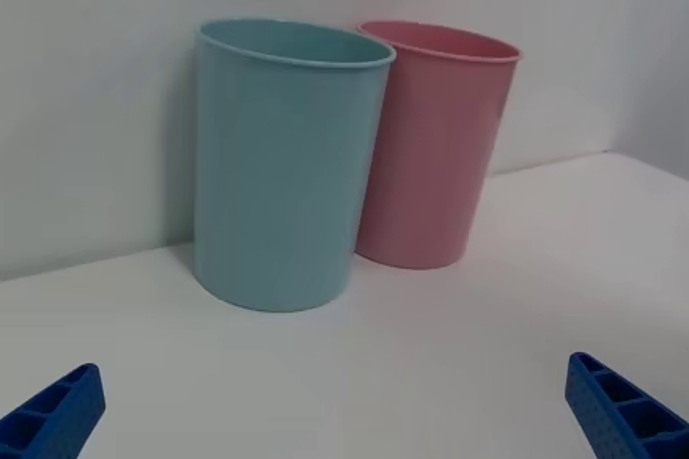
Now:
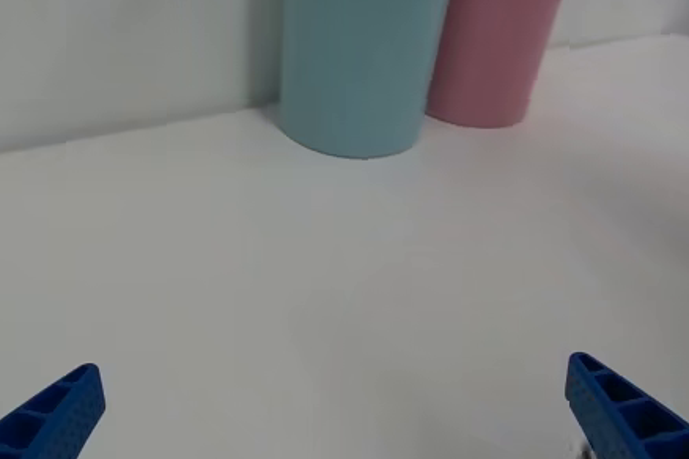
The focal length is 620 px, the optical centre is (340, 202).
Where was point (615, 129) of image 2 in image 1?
[558, 267]
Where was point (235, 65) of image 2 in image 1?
[147, 203]
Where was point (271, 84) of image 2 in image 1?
[189, 221]
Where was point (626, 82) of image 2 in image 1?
[569, 209]
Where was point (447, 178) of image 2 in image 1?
[376, 336]
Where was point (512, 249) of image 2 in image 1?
[444, 433]
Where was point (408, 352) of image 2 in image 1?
out of view
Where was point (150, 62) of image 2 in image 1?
[47, 204]
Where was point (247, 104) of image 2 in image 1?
[162, 243]
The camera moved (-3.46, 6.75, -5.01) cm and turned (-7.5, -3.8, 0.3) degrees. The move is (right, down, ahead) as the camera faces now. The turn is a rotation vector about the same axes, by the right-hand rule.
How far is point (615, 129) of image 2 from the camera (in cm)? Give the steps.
Match in image 1: (558, 267)
Lens distortion: small
Corrected for the turn = (558, 267) rotated by (7.5, 3.8, -0.3) degrees = (604, 185)
Disparity in y = 185 - 129 = 56 px
Pixels from centre = 185 - 202 = -17 px
Depth = (focal length * move down - pixels from centre * move ahead) / disparity = (620 * 6.75 - (-17) * (-5.01)) / 56 = (4185 - 85.17) / 56 = 4099.83 / 56 = 73.2 cm
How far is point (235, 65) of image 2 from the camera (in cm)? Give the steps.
Match in image 1: (147, 203)
Lens distortion: small
Corrected for the turn = (147, 203) rotated by (7.5, 3.8, -0.3) degrees = (190, 123)
Disparity in y = 123 - 65 = 58 px
Pixels from centre = 123 - 202 = -79 px
Depth = (focal length * move down - pixels from centre * move ahead) / disparity = (620 * 6.75 - (-79) * (-5.01)) / 58 = (4185 - 395.79) / 58 = 3789.21 / 58 = 65.3 cm
